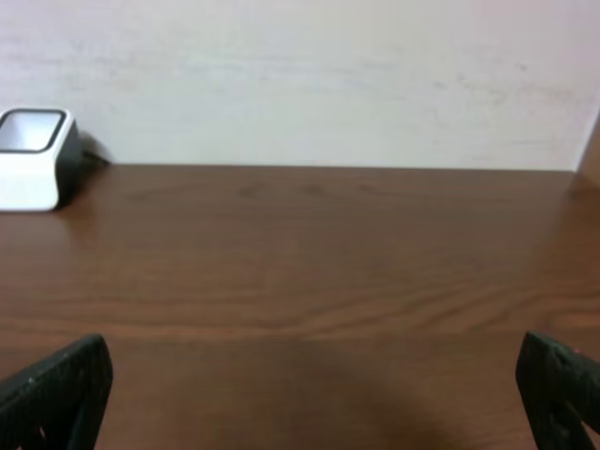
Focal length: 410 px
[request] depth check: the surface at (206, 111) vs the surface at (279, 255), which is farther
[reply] The surface at (206, 111).
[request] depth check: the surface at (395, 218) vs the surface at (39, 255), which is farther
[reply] The surface at (395, 218).
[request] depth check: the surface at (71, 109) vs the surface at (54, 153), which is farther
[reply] The surface at (71, 109).
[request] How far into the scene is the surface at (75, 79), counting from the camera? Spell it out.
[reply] Fifty-two centimetres.
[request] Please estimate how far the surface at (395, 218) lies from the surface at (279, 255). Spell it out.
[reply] Sixteen centimetres.
